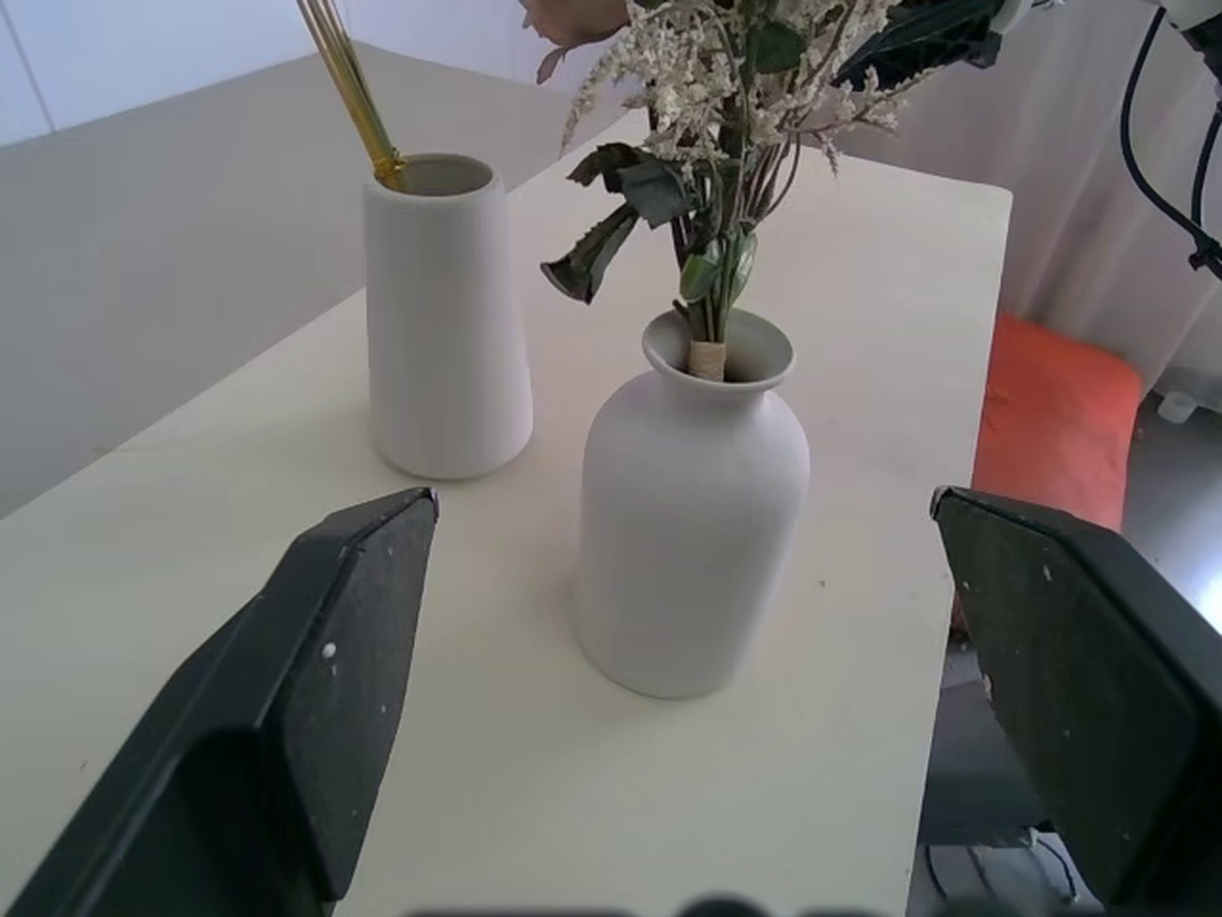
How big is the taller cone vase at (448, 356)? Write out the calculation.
Real size ~ 14.6 cm
Edges: (443, 153), (452, 477)
Apparent size = sqrt((452 - 443)**2 + (477 - 153)**2) = 324 px
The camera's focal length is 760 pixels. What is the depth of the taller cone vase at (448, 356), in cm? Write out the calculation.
Distance = focal length * real size / apparent size = 760 * 14.6 / 324 = 34.2 cm
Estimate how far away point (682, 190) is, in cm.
20.0
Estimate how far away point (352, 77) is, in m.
0.272
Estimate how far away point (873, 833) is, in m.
0.257
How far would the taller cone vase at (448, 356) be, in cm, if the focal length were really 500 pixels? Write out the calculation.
Distance = focal length * real size / apparent size = 500 * 14.6 / 324 = 22.5 cm
